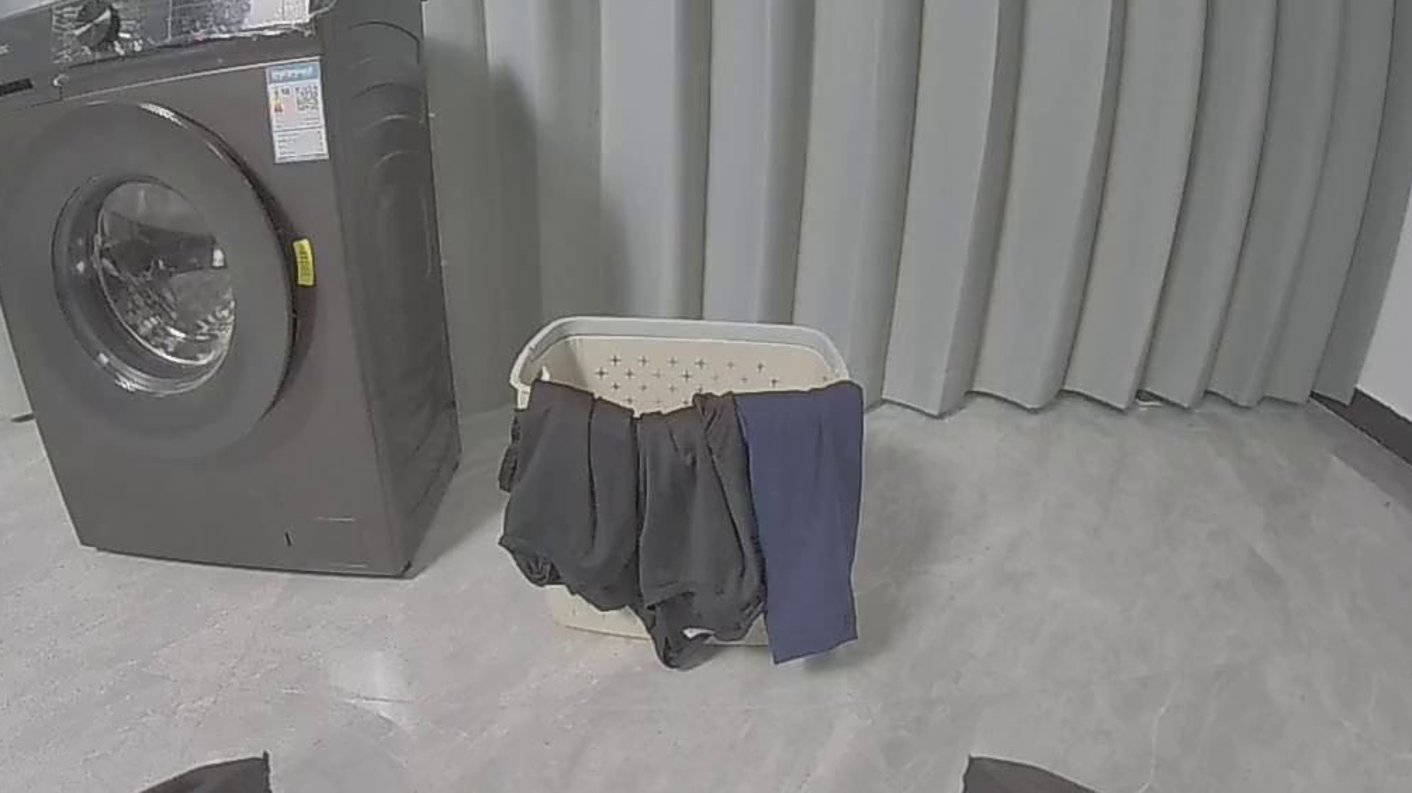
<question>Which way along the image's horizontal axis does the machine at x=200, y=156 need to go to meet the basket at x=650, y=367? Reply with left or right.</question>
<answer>right</answer>
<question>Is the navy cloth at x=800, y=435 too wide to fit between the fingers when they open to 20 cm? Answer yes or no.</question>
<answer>no</answer>
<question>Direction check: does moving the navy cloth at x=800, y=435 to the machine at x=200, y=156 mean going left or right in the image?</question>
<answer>left</answer>
